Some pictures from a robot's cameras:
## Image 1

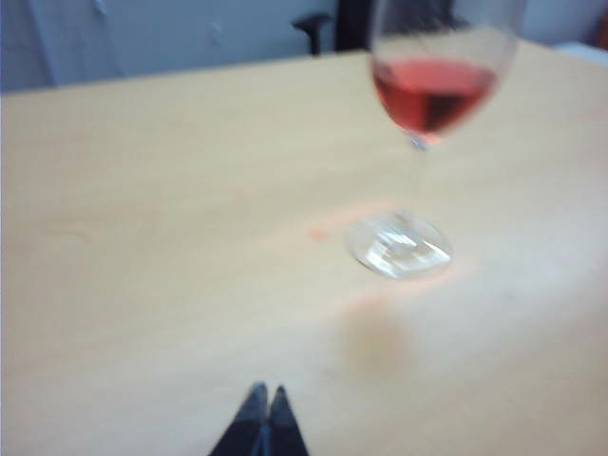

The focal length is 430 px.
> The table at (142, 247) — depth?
326 mm
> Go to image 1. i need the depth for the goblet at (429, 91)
207 mm
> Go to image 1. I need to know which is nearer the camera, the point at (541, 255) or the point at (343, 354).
the point at (343, 354)
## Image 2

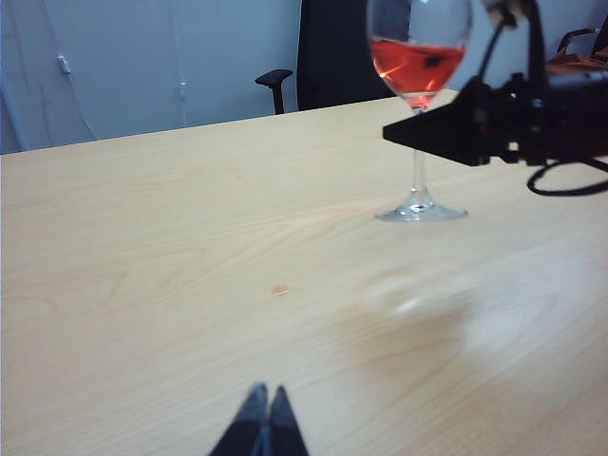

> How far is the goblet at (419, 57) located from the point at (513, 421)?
243 mm
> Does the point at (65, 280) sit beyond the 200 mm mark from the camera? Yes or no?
yes
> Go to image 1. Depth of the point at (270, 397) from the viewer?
228 mm
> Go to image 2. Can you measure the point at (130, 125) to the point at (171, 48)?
348 mm
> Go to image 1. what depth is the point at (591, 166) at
439 mm
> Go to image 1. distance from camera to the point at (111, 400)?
225 mm
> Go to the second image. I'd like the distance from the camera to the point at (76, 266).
383 mm
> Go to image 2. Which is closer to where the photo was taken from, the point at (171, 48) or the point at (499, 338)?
the point at (499, 338)
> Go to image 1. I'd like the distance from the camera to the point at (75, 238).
334 mm
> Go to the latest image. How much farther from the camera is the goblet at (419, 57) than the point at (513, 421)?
49 mm
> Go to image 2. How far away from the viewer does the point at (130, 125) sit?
1754 mm
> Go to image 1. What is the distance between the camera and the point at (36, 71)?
1546 mm
